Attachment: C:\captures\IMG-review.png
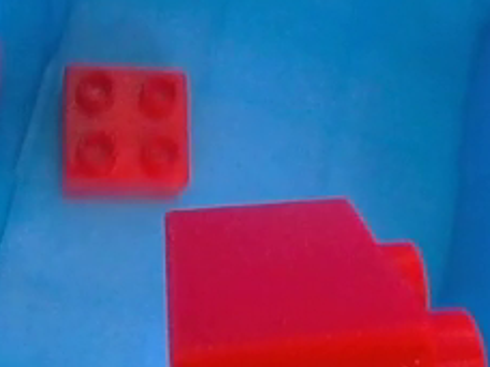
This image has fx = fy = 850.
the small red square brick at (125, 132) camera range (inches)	8.6
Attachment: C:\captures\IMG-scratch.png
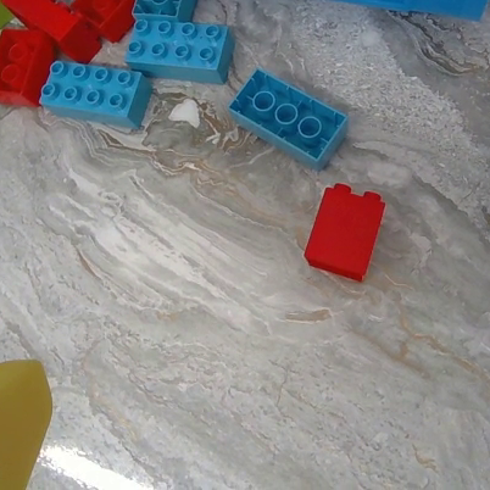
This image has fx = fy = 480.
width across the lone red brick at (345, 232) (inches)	1.2
